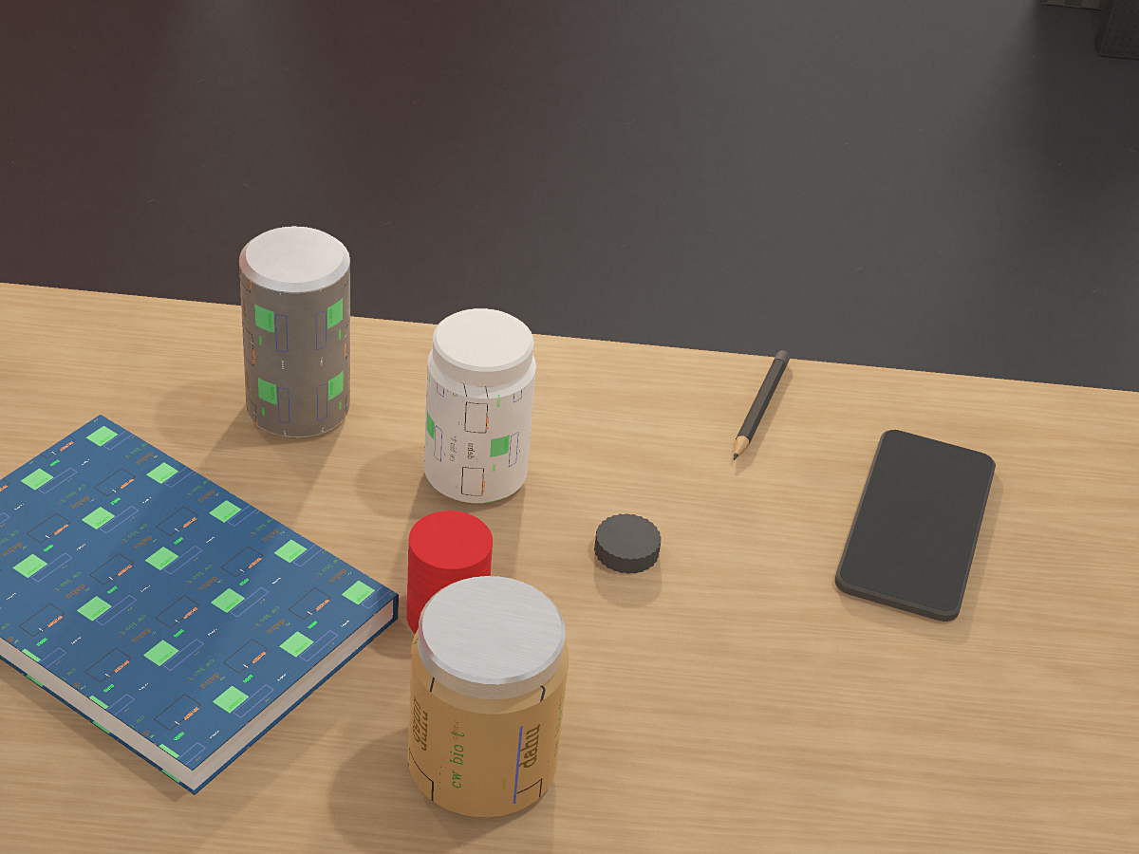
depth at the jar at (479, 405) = 108.1 cm
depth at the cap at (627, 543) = 110.6 cm
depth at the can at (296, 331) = 111.3 cm
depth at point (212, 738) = 96.0 cm
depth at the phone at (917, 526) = 114.3 cm
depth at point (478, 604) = 92.8 cm
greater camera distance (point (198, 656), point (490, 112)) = point (490, 112)
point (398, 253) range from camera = 282.0 cm
